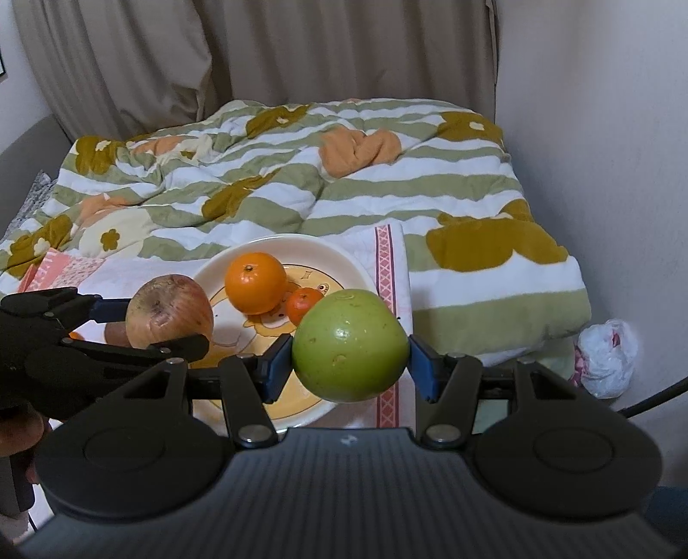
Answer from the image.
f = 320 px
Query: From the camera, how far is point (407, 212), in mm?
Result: It's about 637mm away.
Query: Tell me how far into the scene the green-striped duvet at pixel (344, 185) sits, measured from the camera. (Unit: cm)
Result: 76.2cm from the camera.
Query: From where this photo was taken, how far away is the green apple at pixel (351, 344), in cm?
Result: The depth is 11.8cm.
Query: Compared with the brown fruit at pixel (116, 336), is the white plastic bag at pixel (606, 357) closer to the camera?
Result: no
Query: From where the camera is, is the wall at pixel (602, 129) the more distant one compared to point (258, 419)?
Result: yes
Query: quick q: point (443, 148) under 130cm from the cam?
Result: yes
